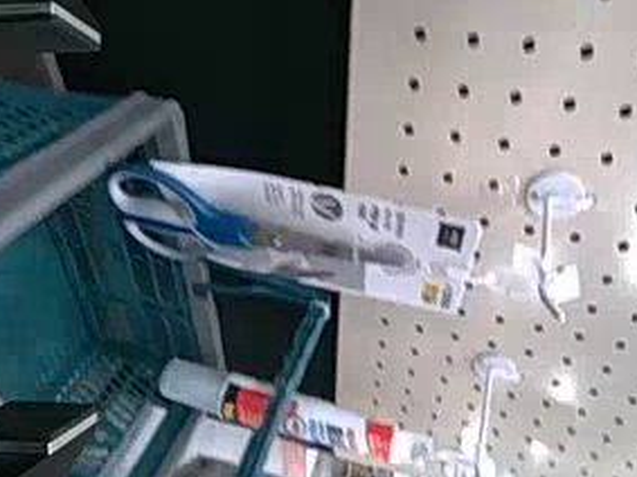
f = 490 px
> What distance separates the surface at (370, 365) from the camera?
Roughly 449 mm from the viewpoint.
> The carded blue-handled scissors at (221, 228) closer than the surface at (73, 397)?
yep
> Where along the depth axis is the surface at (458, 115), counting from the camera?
Somewhere near 286 mm.
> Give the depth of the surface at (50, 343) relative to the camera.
Roughly 470 mm from the viewpoint.
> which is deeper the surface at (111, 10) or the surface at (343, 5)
The surface at (111, 10) is deeper.
